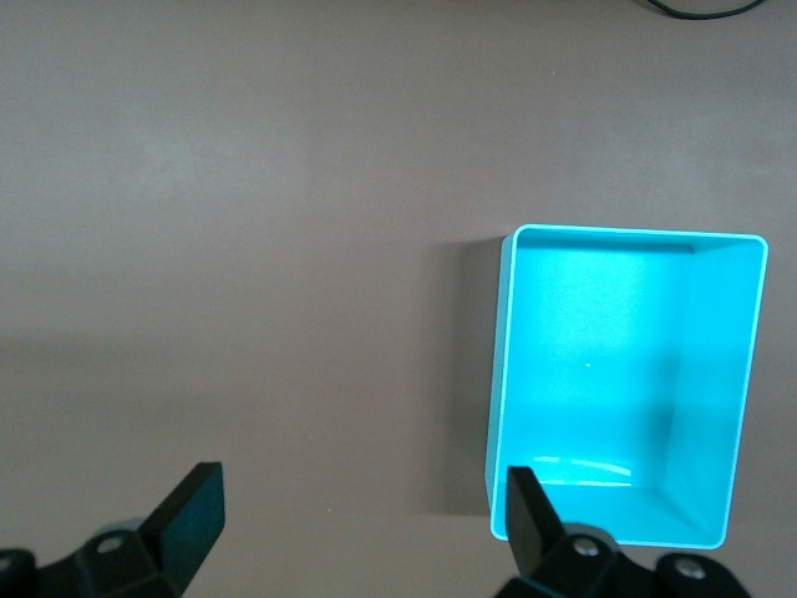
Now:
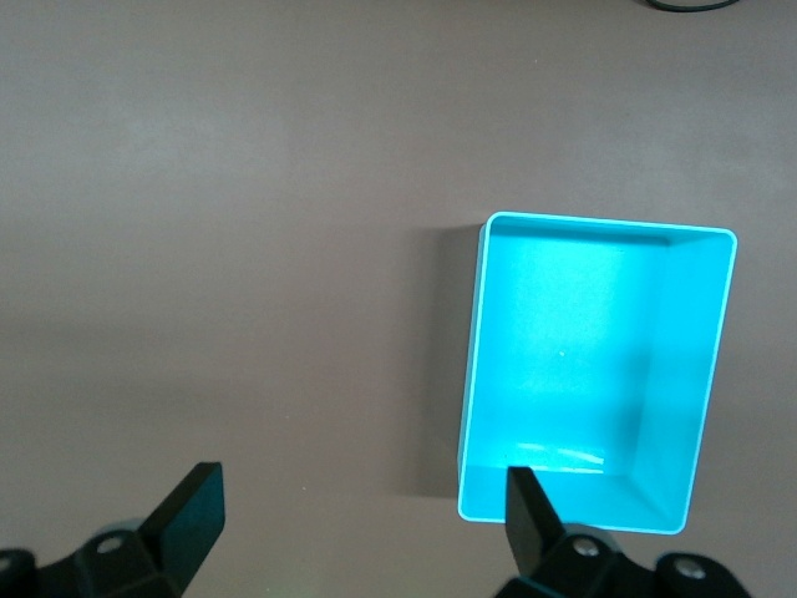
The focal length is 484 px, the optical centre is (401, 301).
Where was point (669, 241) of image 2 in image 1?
[694, 248]
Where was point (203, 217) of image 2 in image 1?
[223, 237]
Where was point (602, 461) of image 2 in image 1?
[630, 473]
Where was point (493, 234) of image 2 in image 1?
[519, 247]
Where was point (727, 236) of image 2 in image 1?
[757, 241]
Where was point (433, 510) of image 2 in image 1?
[464, 529]
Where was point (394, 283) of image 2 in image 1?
[417, 298]
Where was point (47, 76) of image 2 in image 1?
[66, 102]
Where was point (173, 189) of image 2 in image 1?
[193, 211]
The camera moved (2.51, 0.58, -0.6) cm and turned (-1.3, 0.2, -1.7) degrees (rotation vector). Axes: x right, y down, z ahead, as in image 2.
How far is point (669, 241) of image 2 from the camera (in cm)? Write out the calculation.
Match in image 1: (694, 248)
Lens distortion: small
Corrected for the turn = (694, 248) rotated by (1.3, -0.2, 1.7) degrees = (694, 246)
Shift in x = 694 − 669 = 25 px
Pixels from centre = 694 − 401 = 293 px
Depth = (focal length × move right − pixels from centre × move ahead) ÷ shift = (484 × 2.51 − 293 × (-0.6)) ÷ 25 = (1214.84 − (-175.8)) ÷ 25 = 1390.64 ÷ 25 = 55.6 cm
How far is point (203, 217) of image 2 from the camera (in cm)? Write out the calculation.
Match in image 1: (223, 237)
Lens distortion: small
Corrected for the turn = (223, 237) rotated by (1.3, -0.2, 1.7) degrees = (223, 220)
Shift in x = 223 − 203 = 20 px
Pixels from centre = 223 − 401 = -178 px
Depth = (focal length × move right − pixels from centre × move ahead) ÷ shift = (484 × 2.51 − (-178) × (-0.6)) ÷ 20 = (1214.84 − 106.8) ÷ 20 = 1108.04 ÷ 20 = 55.4 cm
